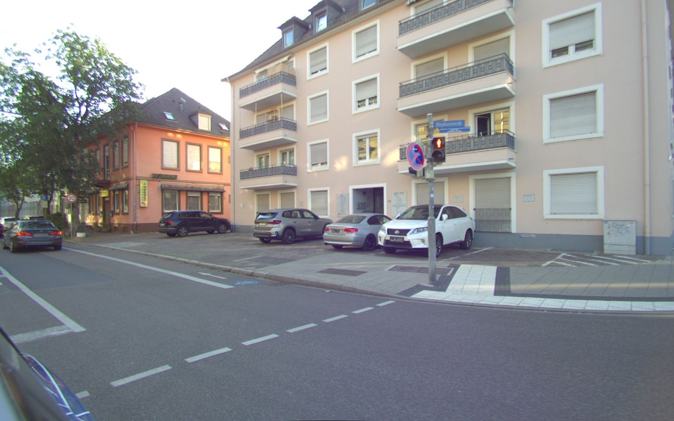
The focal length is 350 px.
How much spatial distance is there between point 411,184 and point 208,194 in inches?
830

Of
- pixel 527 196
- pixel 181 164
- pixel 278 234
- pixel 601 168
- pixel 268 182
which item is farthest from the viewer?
pixel 181 164

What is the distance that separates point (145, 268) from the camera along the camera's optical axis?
10707 millimetres

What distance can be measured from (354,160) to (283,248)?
6.43m

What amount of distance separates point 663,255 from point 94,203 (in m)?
38.7

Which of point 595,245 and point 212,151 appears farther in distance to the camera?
point 212,151

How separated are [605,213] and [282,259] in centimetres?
1070

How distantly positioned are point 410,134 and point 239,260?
952cm

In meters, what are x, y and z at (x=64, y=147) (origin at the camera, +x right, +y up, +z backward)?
(-18.13, 4.06, -23.73)

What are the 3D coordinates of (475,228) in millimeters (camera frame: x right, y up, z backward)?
(5785, -764, -14137)

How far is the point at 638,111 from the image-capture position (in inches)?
431

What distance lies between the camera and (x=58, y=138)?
77.7 ft

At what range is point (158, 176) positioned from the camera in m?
27.9

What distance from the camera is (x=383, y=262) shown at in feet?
33.8

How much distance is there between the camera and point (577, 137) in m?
12.0

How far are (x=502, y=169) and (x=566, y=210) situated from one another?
8.45 ft

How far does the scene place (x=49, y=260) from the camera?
1285 cm

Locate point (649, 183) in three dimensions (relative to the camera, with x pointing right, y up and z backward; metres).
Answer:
(9.75, 0.77, -10.73)

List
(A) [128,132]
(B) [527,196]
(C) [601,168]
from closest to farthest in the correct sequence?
(C) [601,168] → (B) [527,196] → (A) [128,132]

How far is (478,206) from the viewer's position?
1430 centimetres

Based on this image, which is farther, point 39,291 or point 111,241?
point 111,241

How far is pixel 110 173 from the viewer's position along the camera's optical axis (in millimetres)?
29481

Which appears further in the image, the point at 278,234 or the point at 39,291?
the point at 278,234
